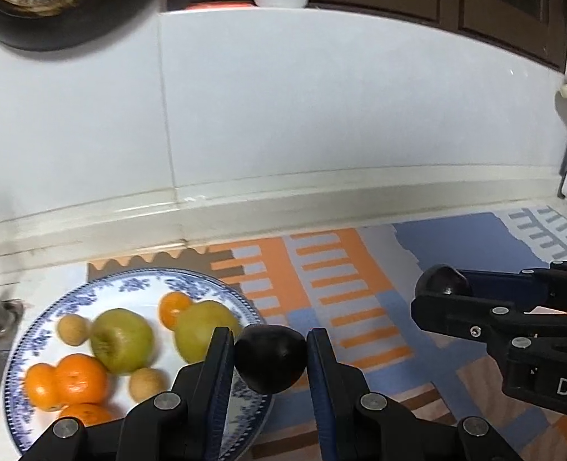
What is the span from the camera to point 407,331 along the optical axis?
0.27 meters

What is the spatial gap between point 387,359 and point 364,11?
39.6 centimetres

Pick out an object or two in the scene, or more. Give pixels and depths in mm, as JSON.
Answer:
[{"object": "blue-patterned white plate", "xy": [185, 278], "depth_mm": 300}]

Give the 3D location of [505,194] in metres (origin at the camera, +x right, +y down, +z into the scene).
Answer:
(0.373, -0.065, 0.487)

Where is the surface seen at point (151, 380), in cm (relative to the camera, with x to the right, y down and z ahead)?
(-8.6, 9.7, 19.6)

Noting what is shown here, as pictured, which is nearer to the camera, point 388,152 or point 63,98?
point 63,98

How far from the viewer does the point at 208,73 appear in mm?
299

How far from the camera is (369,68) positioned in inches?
13.36

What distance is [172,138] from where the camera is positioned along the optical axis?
0.32 metres

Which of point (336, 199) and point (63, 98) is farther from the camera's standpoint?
point (336, 199)

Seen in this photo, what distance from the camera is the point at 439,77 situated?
36.5 centimetres

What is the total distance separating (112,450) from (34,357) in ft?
0.76

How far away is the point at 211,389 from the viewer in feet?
0.26

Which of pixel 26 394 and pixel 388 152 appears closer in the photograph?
pixel 26 394

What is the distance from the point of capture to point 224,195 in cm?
37.2

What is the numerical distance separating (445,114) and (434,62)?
7.4 centimetres

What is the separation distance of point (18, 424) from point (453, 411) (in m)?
0.31

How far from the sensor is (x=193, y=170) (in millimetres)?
348
